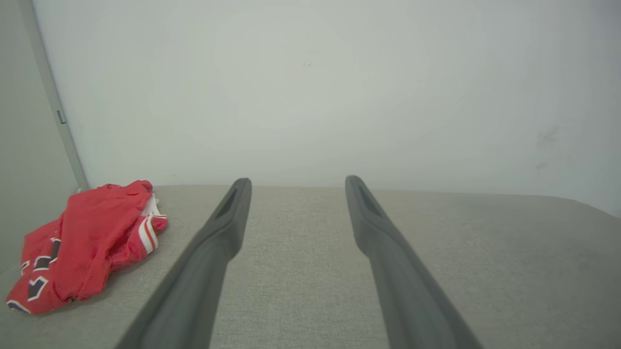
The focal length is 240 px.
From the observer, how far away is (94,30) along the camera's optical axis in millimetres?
543

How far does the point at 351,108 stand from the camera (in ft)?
2.072

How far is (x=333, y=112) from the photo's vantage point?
2.081ft

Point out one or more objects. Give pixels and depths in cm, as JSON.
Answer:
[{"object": "grey vertical strip", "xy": [54, 101], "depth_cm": 58.7}]

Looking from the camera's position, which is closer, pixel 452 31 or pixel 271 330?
pixel 271 330

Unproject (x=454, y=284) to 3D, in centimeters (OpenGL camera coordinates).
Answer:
(17.5, -14.2, -28.0)

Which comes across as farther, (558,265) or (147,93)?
(147,93)

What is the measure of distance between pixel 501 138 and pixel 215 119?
2.678 ft

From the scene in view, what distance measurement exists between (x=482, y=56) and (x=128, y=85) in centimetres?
91.4

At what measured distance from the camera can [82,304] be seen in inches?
9.32

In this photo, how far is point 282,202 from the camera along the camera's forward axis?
17.34 inches

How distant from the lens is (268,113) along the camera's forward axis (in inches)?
24.85

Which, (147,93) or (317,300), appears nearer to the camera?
(317,300)

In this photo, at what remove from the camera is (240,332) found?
222 mm

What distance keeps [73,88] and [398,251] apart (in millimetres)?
860

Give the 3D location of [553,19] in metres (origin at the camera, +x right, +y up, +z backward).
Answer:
(0.626, 0.380, -0.563)

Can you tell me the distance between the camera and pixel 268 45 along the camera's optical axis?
1.874 feet

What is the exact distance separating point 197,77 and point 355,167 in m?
0.486
